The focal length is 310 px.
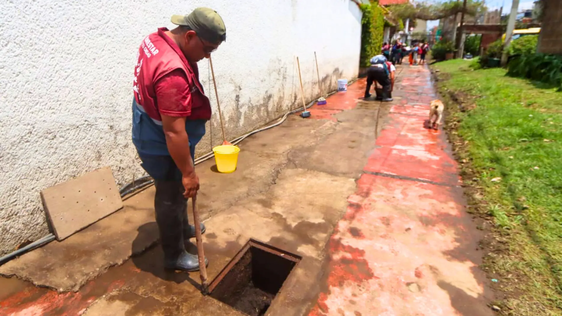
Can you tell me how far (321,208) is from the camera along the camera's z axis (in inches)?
129

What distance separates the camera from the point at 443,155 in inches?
188

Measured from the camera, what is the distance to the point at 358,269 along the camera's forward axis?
2.43 meters

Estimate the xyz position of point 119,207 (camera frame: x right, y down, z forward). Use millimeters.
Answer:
(-1637, 500, 3133)

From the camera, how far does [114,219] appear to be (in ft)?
9.79

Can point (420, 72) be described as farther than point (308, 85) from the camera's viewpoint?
Yes

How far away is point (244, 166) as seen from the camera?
14.1 ft

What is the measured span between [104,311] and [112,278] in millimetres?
316

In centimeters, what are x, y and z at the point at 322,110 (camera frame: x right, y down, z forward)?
(107, -121, 793)

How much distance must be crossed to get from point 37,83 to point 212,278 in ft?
6.79

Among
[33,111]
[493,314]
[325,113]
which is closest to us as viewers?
[493,314]

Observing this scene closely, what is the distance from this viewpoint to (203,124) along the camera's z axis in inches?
82.0

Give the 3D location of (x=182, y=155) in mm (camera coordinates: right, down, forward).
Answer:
(-569, -13, 1774)

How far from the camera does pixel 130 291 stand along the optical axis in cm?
218

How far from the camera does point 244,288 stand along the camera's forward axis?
2615mm

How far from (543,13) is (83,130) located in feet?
44.9

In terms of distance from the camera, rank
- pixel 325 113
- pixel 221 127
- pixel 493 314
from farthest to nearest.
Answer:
pixel 325 113 > pixel 221 127 > pixel 493 314

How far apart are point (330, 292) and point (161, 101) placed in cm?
171

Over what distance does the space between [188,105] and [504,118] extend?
5.86m

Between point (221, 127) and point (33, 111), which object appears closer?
point (33, 111)

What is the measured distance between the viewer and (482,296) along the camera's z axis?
7.18ft

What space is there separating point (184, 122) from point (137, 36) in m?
2.10

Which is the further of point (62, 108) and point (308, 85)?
point (308, 85)
